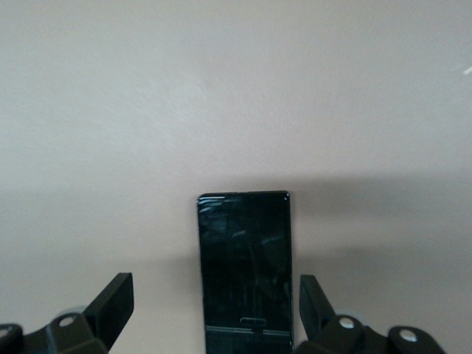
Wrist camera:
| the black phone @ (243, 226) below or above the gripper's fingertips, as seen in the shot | Above |
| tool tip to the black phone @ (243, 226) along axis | 2 in |
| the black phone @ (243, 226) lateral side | Right |
